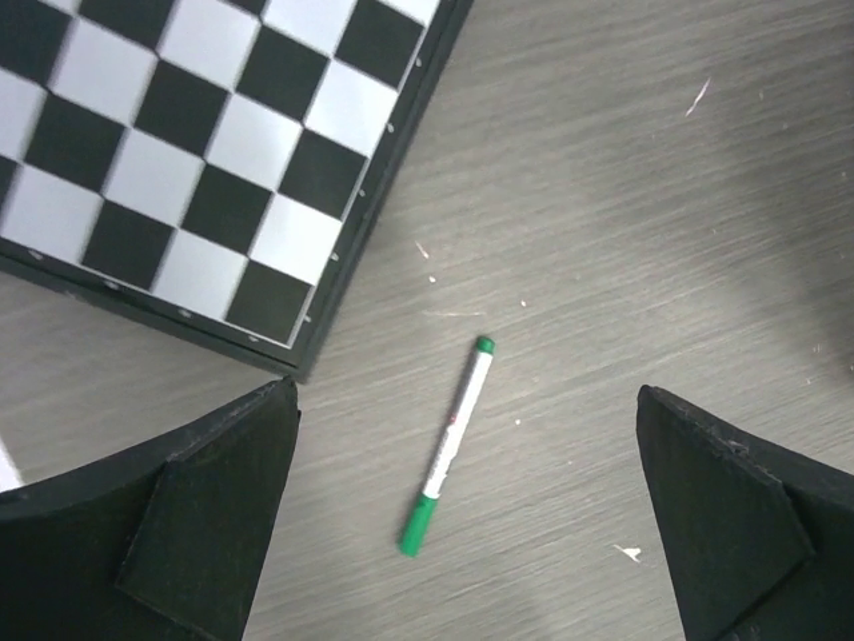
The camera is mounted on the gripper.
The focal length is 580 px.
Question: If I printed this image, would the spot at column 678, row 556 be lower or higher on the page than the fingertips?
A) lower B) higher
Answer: A) lower

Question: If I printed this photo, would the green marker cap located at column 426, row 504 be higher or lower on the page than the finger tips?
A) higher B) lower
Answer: B) lower

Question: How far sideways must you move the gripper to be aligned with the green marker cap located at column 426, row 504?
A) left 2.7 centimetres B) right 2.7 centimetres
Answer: A) left 2.7 centimetres

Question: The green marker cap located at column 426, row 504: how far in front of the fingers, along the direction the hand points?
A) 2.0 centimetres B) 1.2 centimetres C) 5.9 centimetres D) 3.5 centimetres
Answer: C) 5.9 centimetres

